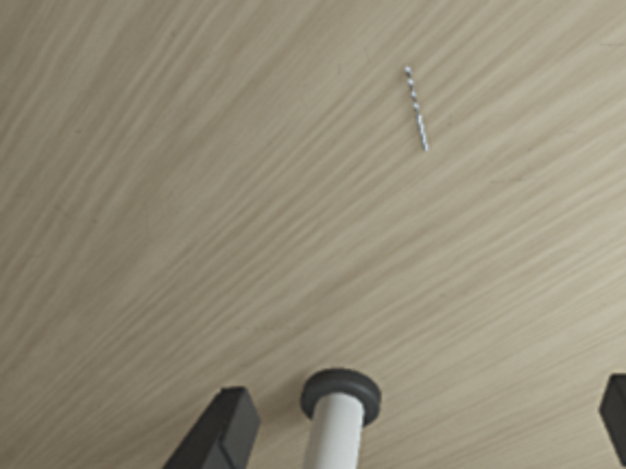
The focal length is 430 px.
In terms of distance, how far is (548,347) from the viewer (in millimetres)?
384

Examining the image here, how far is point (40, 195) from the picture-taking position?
1.374ft

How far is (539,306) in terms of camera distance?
1.186 ft

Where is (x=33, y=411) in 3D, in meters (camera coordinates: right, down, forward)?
(-0.326, 0.223, 0.603)

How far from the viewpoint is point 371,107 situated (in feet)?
1.023

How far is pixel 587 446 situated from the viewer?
1.466 ft

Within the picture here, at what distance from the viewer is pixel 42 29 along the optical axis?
34.4cm

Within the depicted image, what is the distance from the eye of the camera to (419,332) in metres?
0.409

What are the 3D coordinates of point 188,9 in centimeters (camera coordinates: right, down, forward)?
(-7.0, -13.9, 31.2)

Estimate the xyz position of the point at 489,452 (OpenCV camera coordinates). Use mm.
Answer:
(228, 280, 488)

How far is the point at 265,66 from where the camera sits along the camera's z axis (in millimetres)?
317

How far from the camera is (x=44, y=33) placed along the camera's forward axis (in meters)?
0.345
